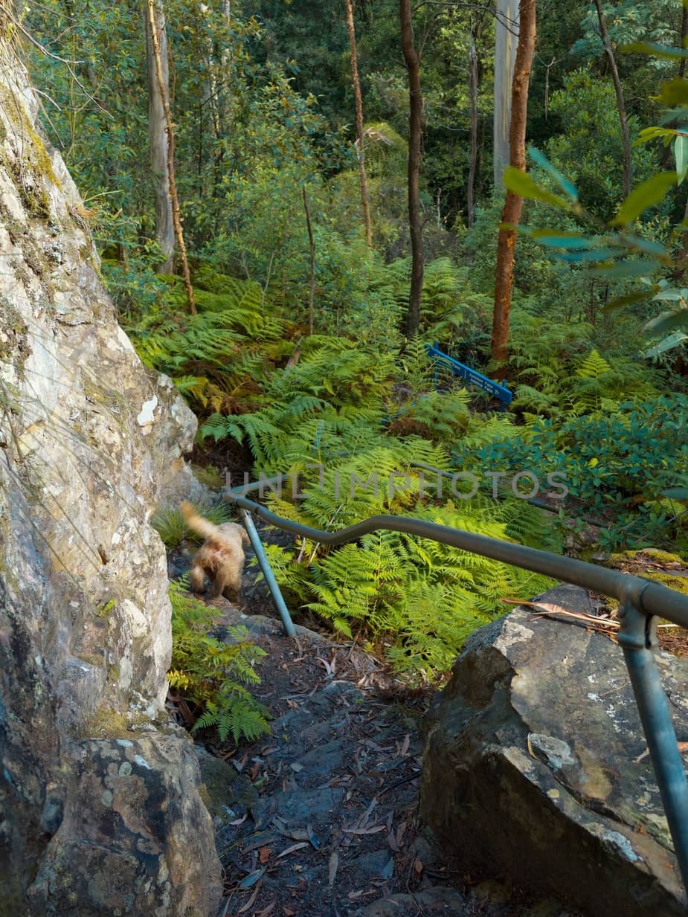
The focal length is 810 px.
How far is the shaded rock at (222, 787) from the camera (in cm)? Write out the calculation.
Edges: (214, 755), (214, 819)
Real span: about 24.8 cm
Span in the image = 819 - 755 = 64 px
Distance = focal length * real span / span in the image = 810 * 24.8 / 64 = 313.9 cm
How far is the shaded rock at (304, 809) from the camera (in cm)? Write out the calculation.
Edges: (252, 809), (341, 801)
Real span: about 33.2 cm
Span in the image = sqrt((341 - 252)^2 + (809 - 801)^2) = 89 px
Distance = focal length * real span / span in the image = 810 * 33.2 / 89 = 302.2 cm
